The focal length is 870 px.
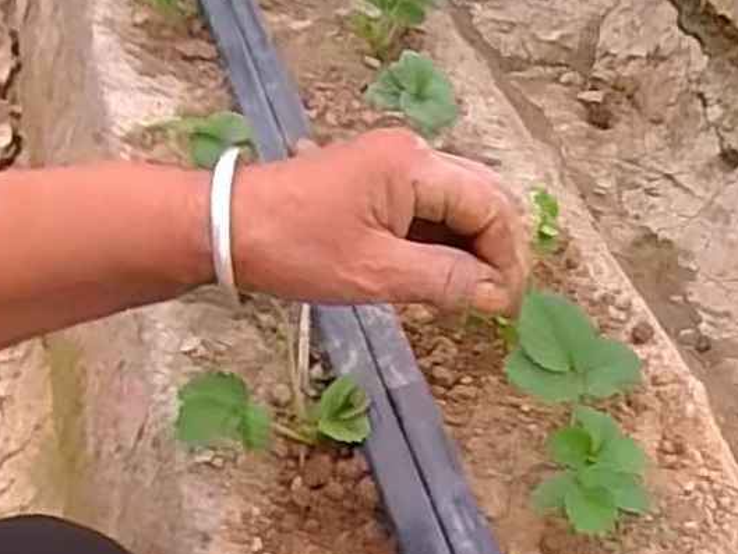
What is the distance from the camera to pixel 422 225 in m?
0.361

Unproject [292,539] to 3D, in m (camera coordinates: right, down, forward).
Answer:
(-0.038, 0.136, 0.463)

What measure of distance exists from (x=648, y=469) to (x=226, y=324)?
10.80 inches

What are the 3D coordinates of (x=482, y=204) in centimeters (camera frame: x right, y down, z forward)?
(4.5, -2.8, 34.7)

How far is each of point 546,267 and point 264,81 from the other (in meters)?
0.298

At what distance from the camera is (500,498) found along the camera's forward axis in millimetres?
467

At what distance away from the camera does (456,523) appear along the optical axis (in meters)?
0.437

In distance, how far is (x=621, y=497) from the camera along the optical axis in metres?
0.429

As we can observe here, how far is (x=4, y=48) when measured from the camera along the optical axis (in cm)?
126.3

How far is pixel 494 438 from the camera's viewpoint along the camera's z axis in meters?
0.497

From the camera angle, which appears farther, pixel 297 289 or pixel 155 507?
pixel 155 507

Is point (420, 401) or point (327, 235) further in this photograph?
point (420, 401)

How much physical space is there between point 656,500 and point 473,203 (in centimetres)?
22.7

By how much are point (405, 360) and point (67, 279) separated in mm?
209

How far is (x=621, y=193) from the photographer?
3.594 feet

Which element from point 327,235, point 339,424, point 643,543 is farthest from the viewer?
point 339,424

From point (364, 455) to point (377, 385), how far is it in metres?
0.047

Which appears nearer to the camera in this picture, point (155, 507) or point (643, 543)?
point (643, 543)

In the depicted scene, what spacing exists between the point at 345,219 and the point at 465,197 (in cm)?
4.8

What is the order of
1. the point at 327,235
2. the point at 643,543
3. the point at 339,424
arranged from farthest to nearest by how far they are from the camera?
the point at 339,424, the point at 643,543, the point at 327,235

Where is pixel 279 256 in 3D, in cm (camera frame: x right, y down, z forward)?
(-3.1, -0.7, 34.7)

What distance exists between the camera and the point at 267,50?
0.799 meters

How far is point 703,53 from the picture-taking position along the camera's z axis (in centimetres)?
112.5
